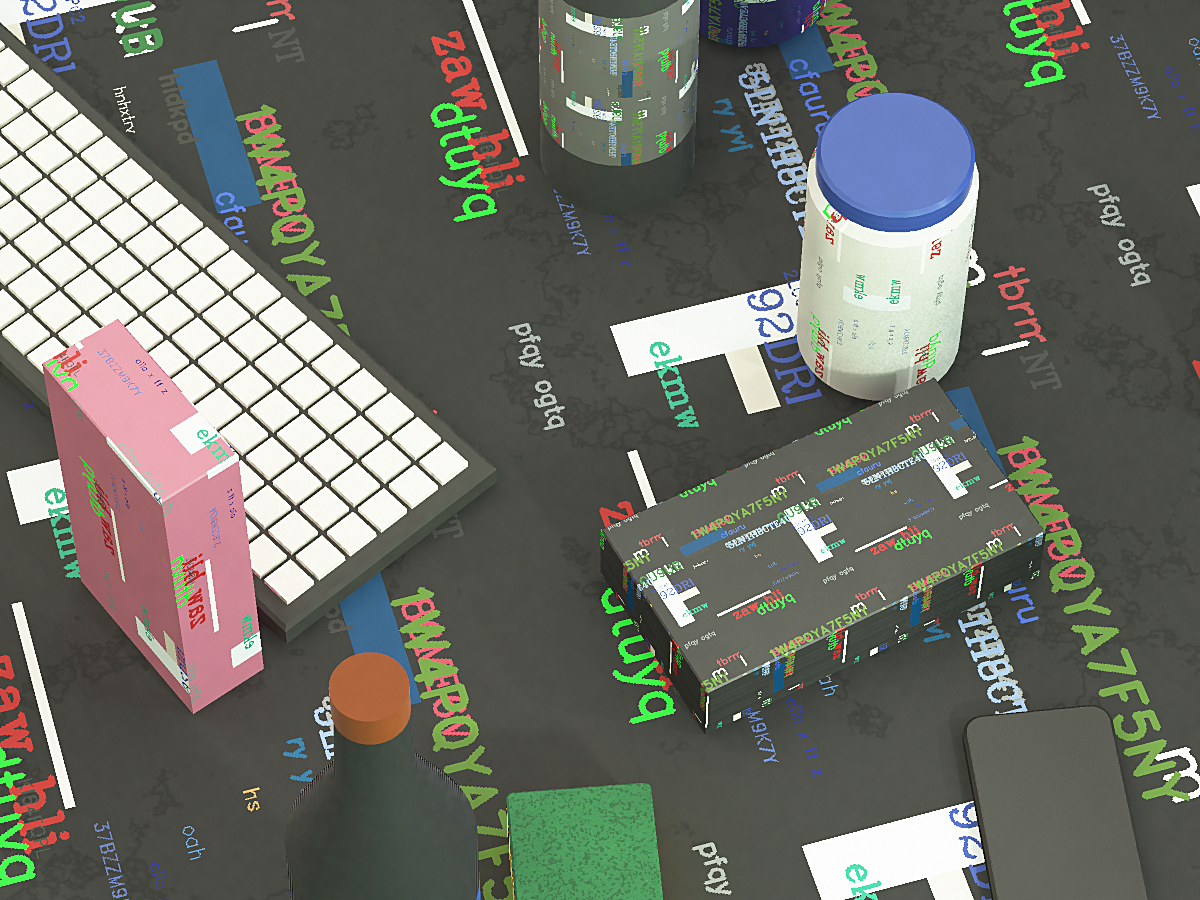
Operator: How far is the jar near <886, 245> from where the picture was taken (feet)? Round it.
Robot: 6 feet
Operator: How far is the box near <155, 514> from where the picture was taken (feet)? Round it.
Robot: 6 feet
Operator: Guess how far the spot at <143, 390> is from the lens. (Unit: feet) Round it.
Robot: 6 feet
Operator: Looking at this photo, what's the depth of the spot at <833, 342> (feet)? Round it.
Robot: 7 feet
